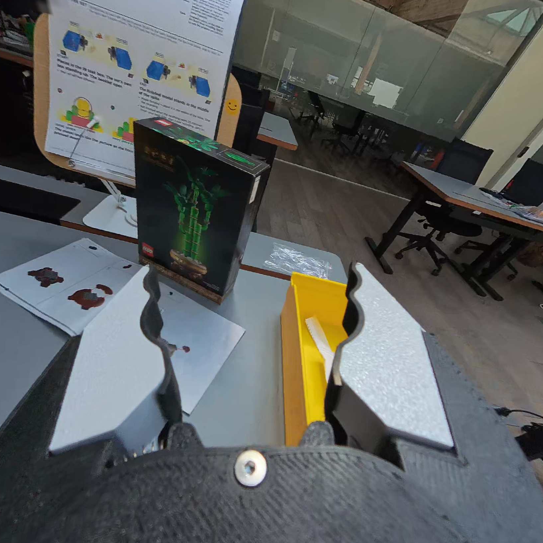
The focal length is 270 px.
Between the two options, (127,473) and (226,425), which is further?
(226,425)

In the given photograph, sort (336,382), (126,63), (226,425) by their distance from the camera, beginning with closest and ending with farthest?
(336,382) → (226,425) → (126,63)

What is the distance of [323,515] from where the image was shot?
4.3 cm

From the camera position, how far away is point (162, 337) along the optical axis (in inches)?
16.40

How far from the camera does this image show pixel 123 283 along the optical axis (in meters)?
0.455

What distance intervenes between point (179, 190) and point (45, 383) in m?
0.376

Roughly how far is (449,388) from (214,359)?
392mm

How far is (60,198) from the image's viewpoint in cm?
60.3

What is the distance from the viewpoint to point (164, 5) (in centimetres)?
43.0

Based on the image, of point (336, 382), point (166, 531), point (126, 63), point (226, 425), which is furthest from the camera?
point (126, 63)

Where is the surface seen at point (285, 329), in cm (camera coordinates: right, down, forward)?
(2.3, 10.5, 48.0)

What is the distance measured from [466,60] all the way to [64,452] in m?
4.974

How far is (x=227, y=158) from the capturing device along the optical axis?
36.6 cm

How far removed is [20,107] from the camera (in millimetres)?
1949

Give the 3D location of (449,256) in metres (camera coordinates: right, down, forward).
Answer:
(2.015, -0.164, 3.205)

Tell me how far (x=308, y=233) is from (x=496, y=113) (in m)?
3.487

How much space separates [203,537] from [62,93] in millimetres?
636

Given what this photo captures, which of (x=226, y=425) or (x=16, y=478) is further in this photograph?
(x=226, y=425)

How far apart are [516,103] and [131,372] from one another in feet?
18.008

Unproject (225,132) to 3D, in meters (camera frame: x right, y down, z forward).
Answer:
(-0.087, -0.254, 0.498)

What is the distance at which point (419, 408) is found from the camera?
0.214 ft

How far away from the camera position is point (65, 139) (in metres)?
0.461
